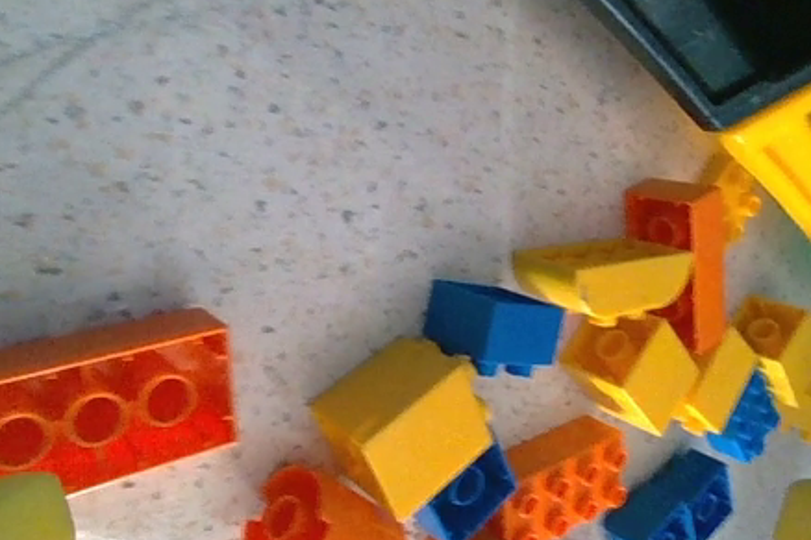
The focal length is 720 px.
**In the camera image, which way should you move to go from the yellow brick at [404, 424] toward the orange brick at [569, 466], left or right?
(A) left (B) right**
B

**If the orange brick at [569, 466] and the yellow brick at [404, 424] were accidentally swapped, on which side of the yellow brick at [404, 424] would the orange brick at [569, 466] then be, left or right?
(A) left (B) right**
A

